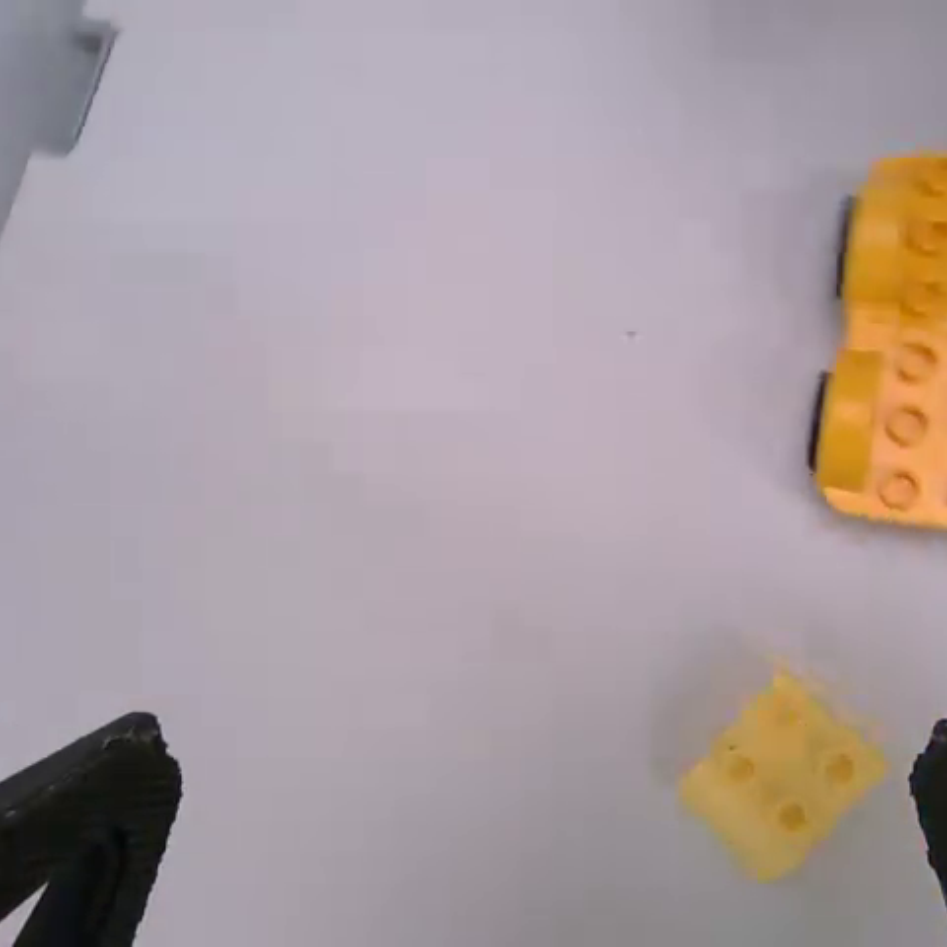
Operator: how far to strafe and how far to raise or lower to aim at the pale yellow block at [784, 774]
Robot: 5.9 cm right and 7.4 cm down
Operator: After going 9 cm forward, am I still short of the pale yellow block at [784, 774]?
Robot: no
